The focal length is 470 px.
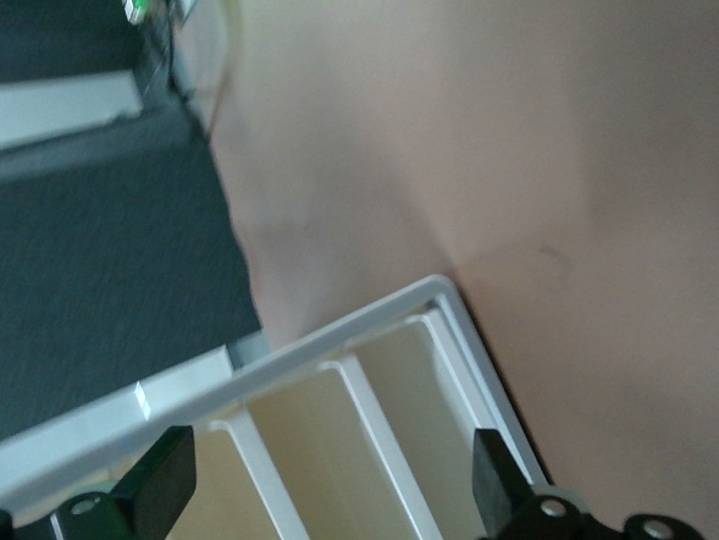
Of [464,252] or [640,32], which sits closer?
[640,32]

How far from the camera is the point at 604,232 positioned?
214mm

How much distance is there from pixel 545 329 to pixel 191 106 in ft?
1.855

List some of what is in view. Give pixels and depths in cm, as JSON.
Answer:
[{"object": "drawers", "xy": [372, 441], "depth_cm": 26.7}]

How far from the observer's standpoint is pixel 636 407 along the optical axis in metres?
0.230

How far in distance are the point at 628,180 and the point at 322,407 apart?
0.190m

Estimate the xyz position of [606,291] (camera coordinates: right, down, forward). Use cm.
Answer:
(11.8, 1.0, 22.3)

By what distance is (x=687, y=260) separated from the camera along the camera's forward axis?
0.188 meters

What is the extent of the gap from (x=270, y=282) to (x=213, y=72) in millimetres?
257

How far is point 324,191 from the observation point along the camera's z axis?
0.419 metres

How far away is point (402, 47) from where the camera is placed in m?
0.281

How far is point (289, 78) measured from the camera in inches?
15.85

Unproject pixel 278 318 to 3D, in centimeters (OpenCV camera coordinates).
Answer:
(-10.8, 6.5, 63.6)

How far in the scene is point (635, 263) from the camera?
0.207 metres

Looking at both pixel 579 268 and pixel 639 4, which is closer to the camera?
pixel 639 4

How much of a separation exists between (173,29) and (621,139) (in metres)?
0.586

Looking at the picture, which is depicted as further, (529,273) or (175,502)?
(529,273)

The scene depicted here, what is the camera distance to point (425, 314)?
301 mm
